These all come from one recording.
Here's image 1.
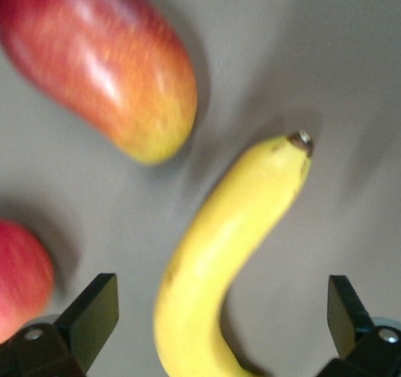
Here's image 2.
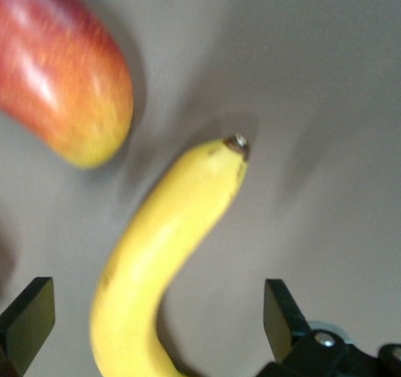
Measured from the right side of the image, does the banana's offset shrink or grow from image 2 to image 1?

Shrink

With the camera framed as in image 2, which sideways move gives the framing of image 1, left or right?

Left

